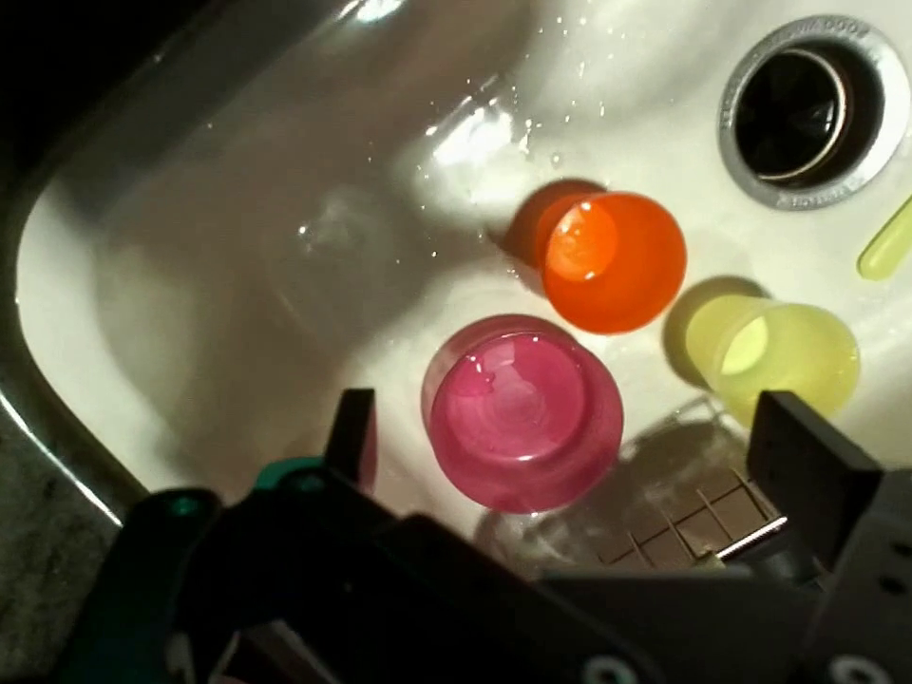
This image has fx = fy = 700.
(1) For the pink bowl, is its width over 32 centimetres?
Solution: no
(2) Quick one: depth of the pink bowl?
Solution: 46.9 centimetres
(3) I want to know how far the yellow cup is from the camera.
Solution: 43.4 centimetres
